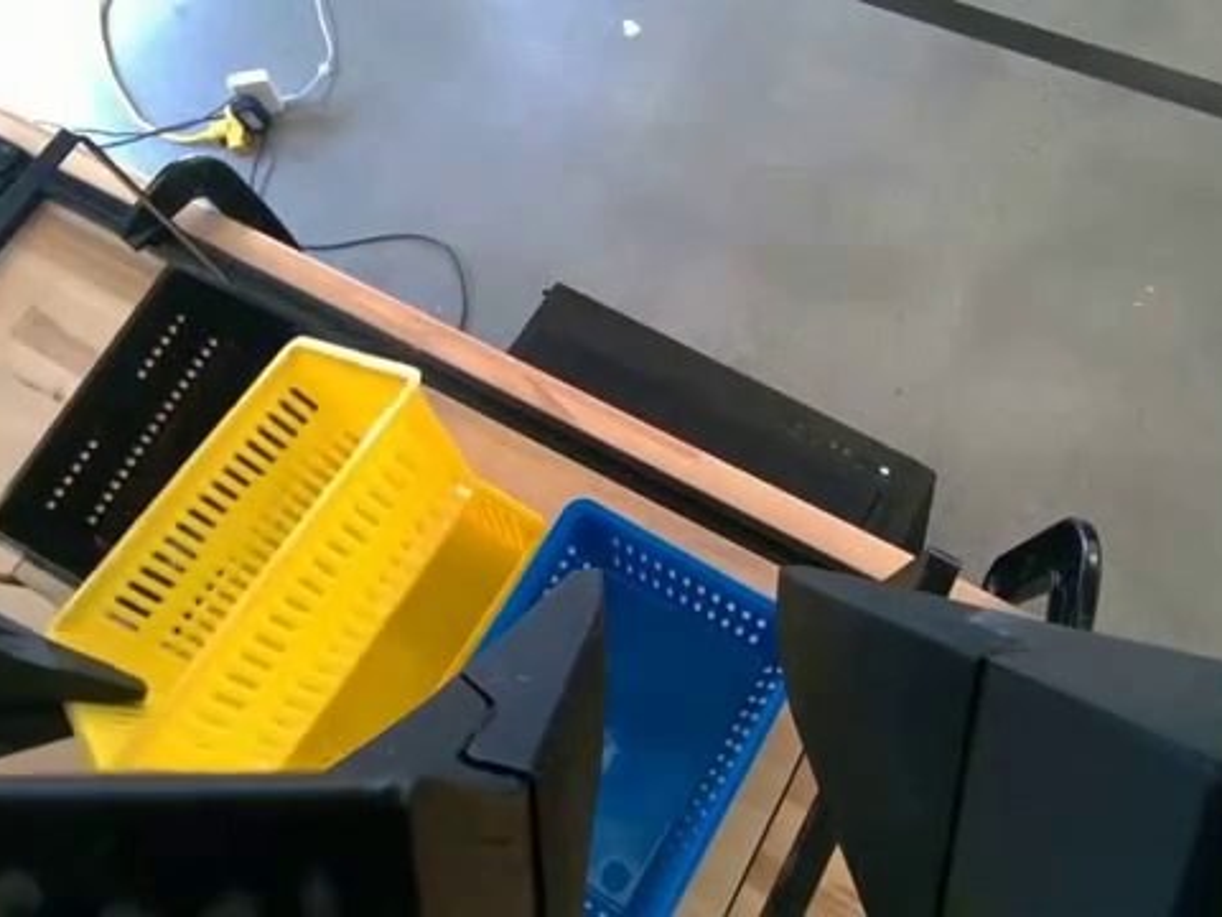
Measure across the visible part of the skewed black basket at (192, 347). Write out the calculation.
True size ~ 15.6 cm
Edge pixels: (21, 546), (235, 296)
Apparent size = sqrt((235 - 21)**2 + (546 - 296)**2) = 329 px
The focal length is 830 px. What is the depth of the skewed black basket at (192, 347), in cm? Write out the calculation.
Distance = focal length * true size / apparent size = 830 * 15.6 / 329 = 39.4 cm
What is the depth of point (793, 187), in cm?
161.8
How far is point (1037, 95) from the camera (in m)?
1.640
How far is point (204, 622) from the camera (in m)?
0.360
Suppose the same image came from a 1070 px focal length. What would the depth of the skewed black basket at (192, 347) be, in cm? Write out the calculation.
Distance = focal length * true size / apparent size = 1070 * 15.6 / 329 = 50.7 cm
